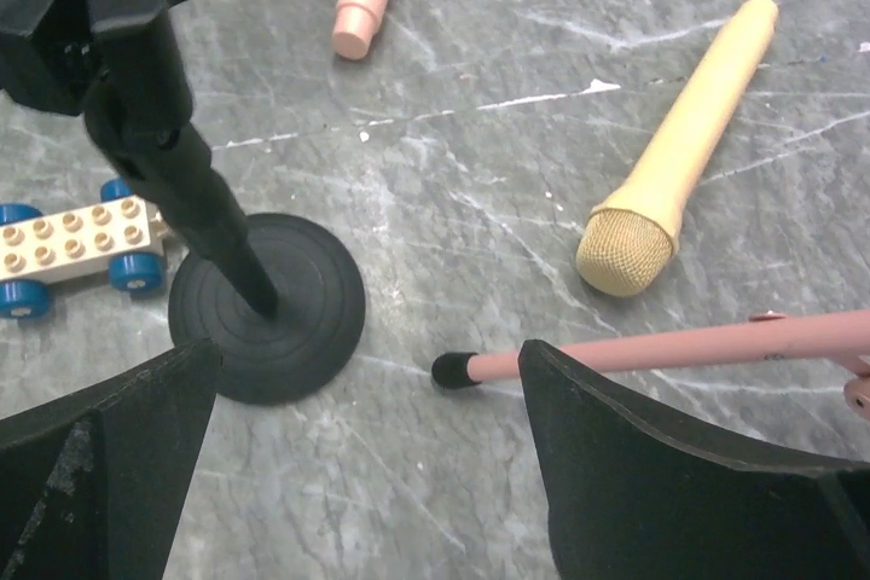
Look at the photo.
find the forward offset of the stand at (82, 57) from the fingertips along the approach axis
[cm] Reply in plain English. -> For the fingertips to be even with the stand at (82, 57), the arm must advance 1.3 centimeters.
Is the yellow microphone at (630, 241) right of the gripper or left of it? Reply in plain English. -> Aligning the TCP with the yellow microphone at (630, 241) requires a shift to the right.
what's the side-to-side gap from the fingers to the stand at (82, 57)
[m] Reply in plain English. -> The left/right gap between the gripper fingers and the stand at (82, 57) measures 0.050 meters left.
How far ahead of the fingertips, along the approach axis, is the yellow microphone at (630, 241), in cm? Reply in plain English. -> Depth-wise, along the approach, the yellow microphone at (630, 241) lies in front of the fingers by 11.2 centimeters.
